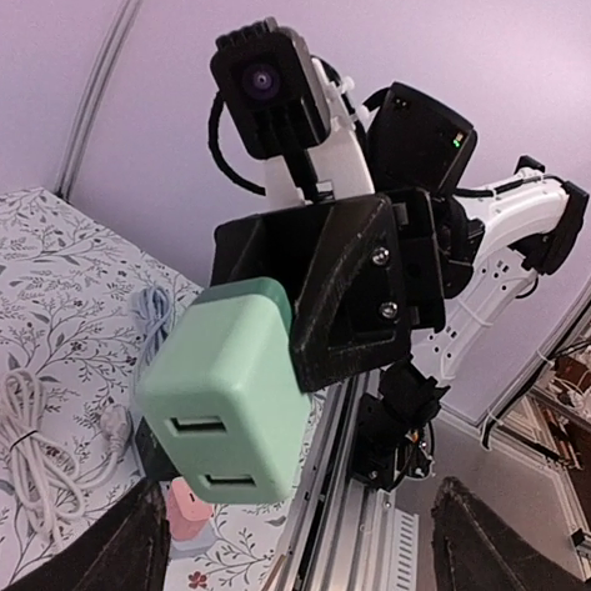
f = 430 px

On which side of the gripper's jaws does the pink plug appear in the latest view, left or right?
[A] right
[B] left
[B] left

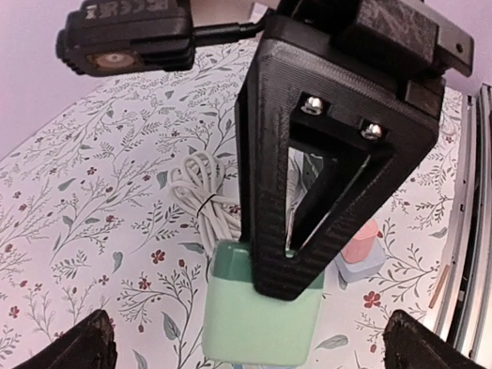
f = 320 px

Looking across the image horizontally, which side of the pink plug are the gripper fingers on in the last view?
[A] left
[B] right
[A] left

